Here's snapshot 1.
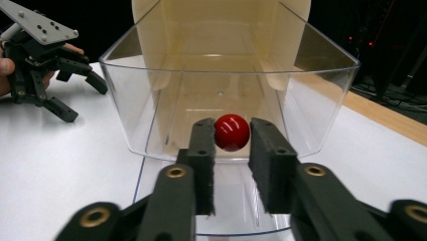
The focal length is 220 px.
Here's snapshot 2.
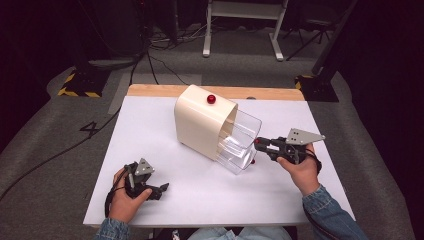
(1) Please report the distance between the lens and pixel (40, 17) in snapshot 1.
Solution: 28.0 centimetres
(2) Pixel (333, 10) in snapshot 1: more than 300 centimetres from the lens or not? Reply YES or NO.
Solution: NO
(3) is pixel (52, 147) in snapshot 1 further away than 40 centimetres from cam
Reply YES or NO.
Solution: NO
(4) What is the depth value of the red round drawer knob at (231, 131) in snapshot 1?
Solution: 9.9 centimetres
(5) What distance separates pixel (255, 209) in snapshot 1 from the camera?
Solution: 21.7 centimetres
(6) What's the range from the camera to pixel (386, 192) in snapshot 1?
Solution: 23.6 centimetres
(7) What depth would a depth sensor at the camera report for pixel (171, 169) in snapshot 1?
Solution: 6.9 centimetres
